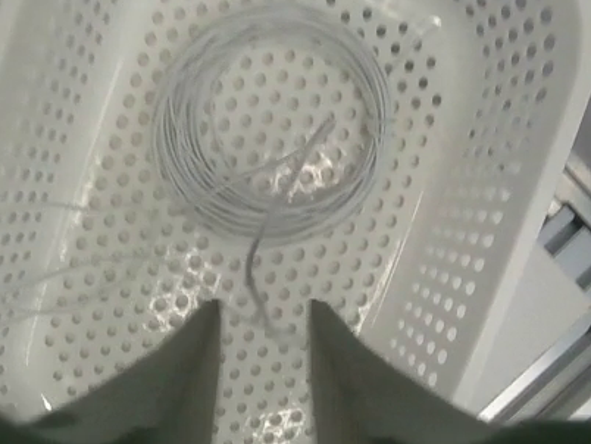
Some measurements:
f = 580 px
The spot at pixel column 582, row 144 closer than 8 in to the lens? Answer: No.
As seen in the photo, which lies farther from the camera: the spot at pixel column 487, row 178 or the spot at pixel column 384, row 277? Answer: The spot at pixel column 384, row 277 is deeper.
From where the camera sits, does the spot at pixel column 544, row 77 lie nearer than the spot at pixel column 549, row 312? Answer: Yes.
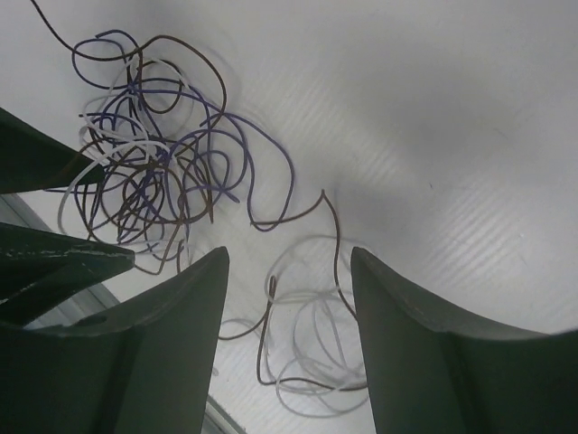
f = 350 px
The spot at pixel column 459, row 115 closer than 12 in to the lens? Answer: Yes.
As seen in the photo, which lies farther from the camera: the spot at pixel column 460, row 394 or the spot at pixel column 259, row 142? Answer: The spot at pixel column 259, row 142 is deeper.
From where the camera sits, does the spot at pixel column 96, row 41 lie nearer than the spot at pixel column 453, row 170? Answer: No.
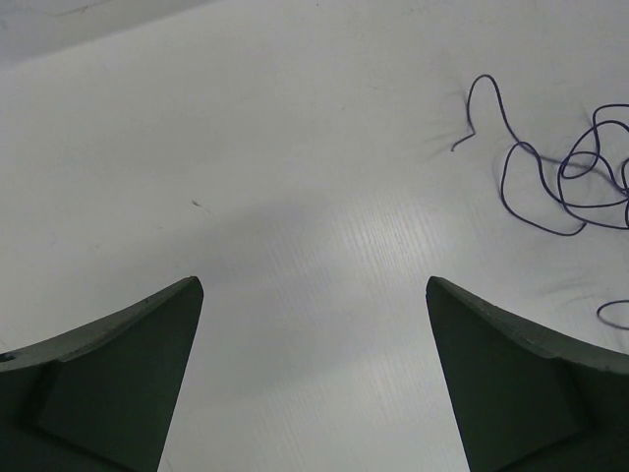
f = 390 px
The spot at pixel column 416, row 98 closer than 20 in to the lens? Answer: Yes.
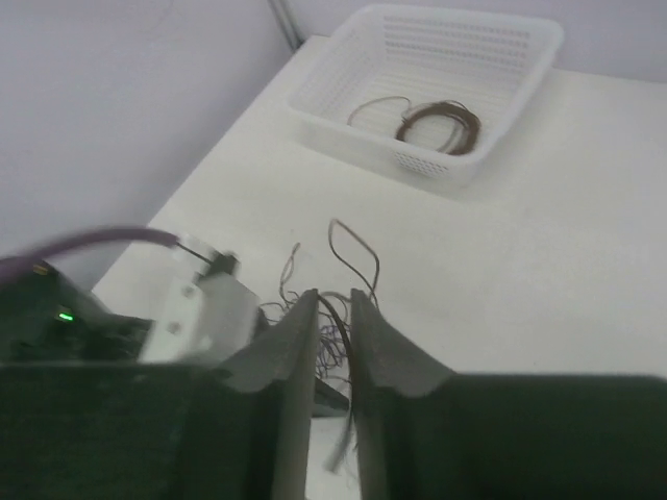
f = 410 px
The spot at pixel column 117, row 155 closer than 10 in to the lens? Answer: No.
